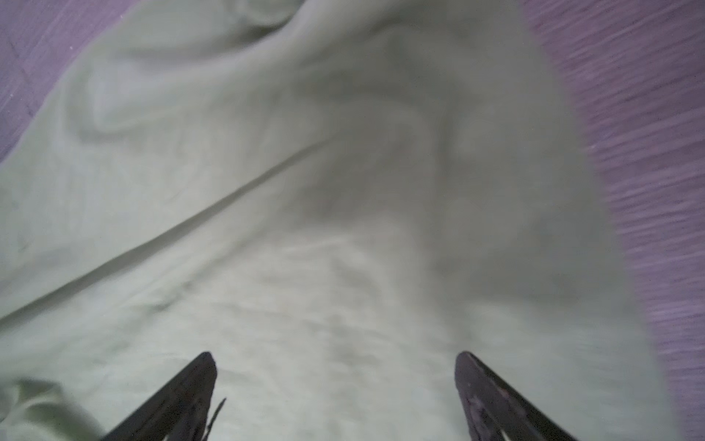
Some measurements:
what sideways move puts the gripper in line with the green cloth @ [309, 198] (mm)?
left 16 mm

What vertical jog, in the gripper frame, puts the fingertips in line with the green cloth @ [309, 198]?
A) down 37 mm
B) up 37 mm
B)

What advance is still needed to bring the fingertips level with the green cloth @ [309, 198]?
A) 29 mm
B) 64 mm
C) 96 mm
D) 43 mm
B)

